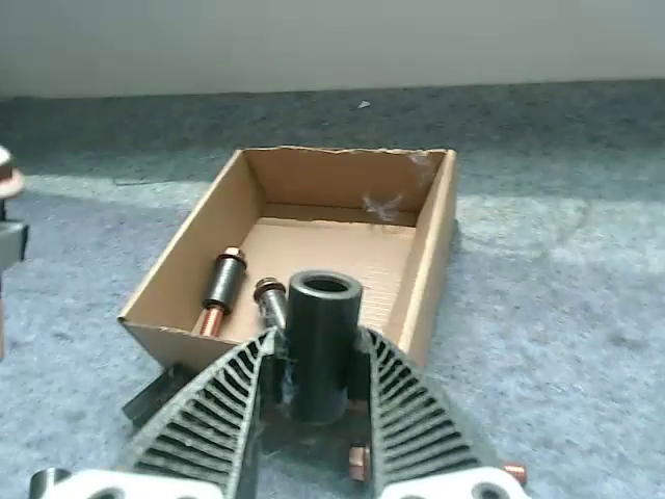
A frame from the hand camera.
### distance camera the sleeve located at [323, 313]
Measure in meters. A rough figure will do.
0.10 m

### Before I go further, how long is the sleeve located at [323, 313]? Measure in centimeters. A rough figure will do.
4 cm

